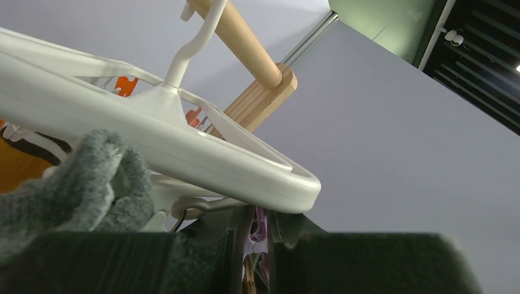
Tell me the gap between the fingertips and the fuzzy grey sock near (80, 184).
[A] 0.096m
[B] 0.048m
A
